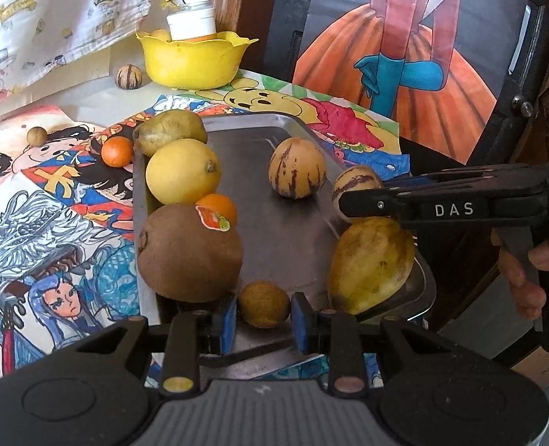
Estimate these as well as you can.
Is the distance from the camera to the yellow mango seen at (370, 263) smaller than the distance from the camera to the metal tray seen at (261, 129)?
[A] Yes
[B] No
[A] Yes
i need the depth for the lemon seen at (183, 171)
[A] 19.4 centimetres
[B] 37.6 centimetres
[C] 10.0 centimetres
[D] 72.8 centimetres
[A] 19.4 centimetres
From the camera's point of view, which is nearer: the yellow bowl seen at (193, 57) or the spot at (312, 369)?
[A] the spot at (312, 369)
[B] the yellow bowl seen at (193, 57)
[A] the spot at (312, 369)
Measure how far the lemon seen at (183, 171) and the yellow mango seen at (370, 263) are from each other.
[A] 9.3 centimetres
[B] 13.7 centimetres
[B] 13.7 centimetres
How much is the distance from the brown nut seen at (37, 136) to the pear seen at (169, 131)?
[A] 35.1 centimetres
[B] 65.3 centimetres
[C] 18.8 centimetres
[D] 121.8 centimetres
[C] 18.8 centimetres
which of the small brown round fruit seen at (263, 305) and the small striped fruit seen at (128, 76) does the camera see from farther away
[A] the small brown round fruit
[B] the small striped fruit
[B] the small striped fruit
depth of the stickered brown kiwi seen at (189, 253)
[A] 6.5 centimetres
[B] 13.9 centimetres
[B] 13.9 centimetres
